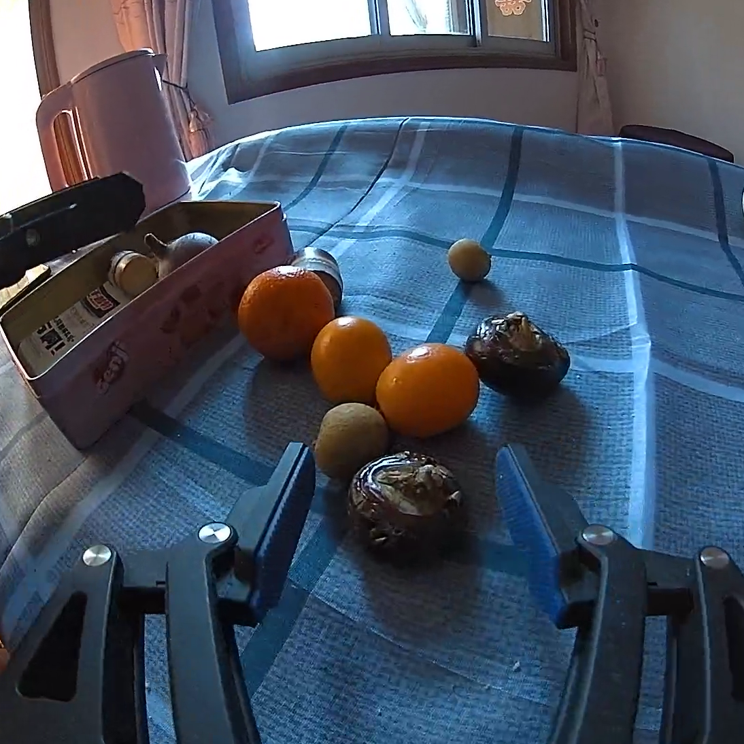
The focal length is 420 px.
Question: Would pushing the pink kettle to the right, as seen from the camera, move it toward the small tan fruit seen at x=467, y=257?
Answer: yes

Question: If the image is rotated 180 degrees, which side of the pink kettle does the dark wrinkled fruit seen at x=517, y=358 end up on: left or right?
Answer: left

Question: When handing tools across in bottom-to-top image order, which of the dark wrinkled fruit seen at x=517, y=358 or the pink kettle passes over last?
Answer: the pink kettle

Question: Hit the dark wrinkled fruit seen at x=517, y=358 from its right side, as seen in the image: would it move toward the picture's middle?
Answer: yes

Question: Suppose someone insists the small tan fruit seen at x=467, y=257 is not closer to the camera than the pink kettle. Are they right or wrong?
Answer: wrong

